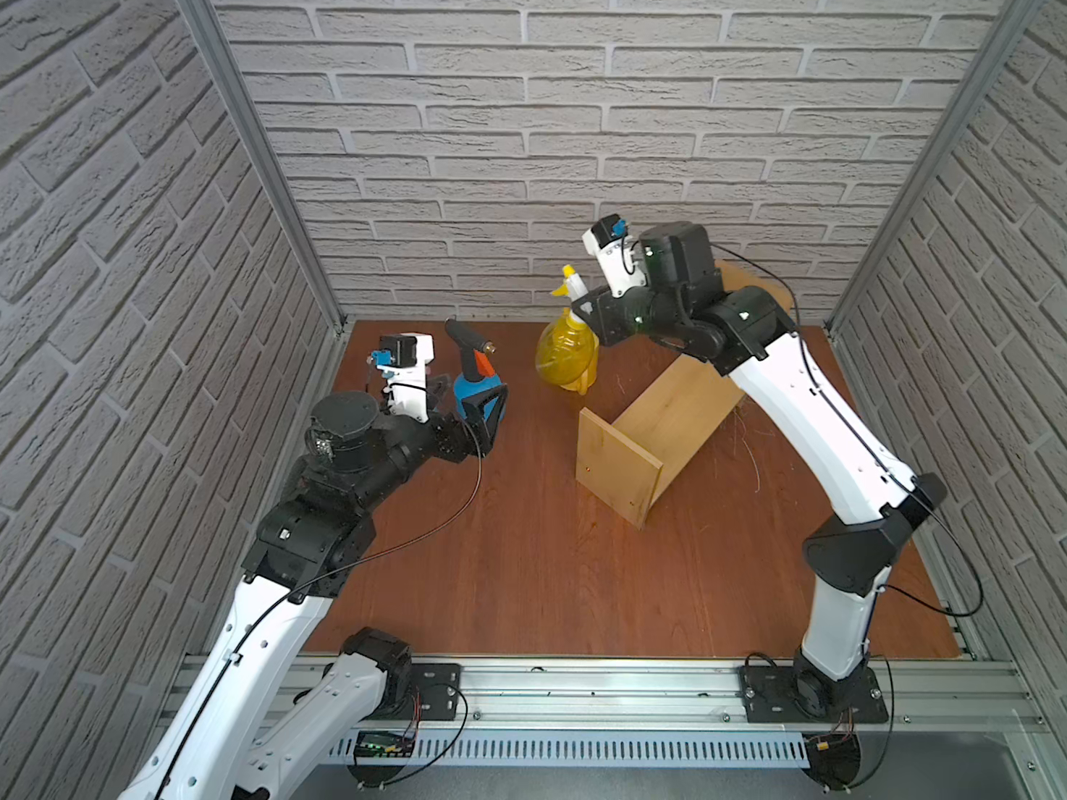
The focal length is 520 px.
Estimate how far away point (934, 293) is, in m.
0.950
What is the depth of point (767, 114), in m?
0.896
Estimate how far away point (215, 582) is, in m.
0.849
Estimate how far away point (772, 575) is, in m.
0.869
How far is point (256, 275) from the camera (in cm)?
94.8
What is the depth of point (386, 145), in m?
0.943
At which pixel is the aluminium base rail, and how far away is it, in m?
(540, 698), 0.774 m
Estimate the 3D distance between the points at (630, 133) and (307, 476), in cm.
77.4
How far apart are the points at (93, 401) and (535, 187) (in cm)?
74.5
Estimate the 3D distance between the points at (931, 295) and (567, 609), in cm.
85.2
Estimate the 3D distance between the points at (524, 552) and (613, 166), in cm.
71.2
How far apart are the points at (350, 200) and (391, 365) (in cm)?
65.4
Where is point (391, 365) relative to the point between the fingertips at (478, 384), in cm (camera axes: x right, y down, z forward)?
-6.8, -2.2, -11.8
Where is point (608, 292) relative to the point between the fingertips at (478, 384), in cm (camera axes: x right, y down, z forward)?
15.8, -11.0, -1.8
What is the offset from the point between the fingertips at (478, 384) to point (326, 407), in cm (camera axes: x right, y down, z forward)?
-10.6, 1.5, -18.1
